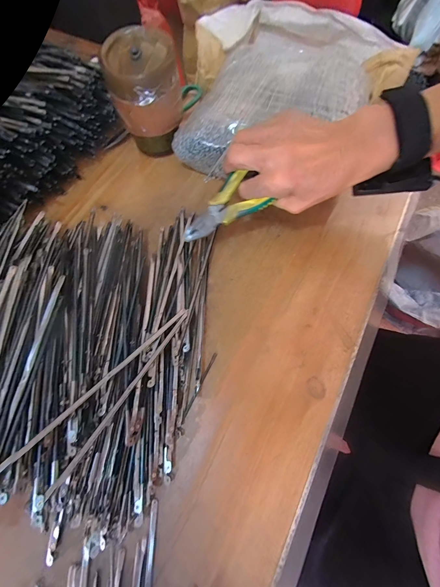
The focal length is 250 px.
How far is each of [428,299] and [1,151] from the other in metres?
0.720

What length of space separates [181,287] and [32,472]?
0.628 ft

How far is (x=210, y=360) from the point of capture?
10.07 inches

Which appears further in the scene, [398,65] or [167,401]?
[398,65]

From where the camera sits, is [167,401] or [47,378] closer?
[47,378]

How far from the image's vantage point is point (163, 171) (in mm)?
354

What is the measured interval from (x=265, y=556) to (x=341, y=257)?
0.298 metres

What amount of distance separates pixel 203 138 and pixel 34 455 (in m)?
0.342

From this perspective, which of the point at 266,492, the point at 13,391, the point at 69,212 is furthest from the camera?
the point at 69,212

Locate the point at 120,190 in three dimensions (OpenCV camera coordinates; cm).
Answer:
(-13.8, -14.3, 34.3)

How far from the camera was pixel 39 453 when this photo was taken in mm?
182

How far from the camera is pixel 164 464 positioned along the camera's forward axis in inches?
8.62

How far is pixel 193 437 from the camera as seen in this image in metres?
0.234

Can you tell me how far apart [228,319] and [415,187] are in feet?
0.779

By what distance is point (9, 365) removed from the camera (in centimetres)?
19.8

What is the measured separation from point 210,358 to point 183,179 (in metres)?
0.248

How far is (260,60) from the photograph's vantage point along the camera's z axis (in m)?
0.344

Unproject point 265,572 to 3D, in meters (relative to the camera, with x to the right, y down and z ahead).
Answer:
(0.037, 0.223, 0.198)

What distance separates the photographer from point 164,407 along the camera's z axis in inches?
9.17

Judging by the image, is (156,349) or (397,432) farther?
(397,432)

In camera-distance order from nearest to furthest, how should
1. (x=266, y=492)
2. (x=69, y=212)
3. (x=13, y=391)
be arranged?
1. (x=13, y=391)
2. (x=266, y=492)
3. (x=69, y=212)

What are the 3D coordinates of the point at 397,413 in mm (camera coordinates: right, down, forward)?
(253, 172, 353)

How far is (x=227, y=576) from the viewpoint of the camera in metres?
0.199
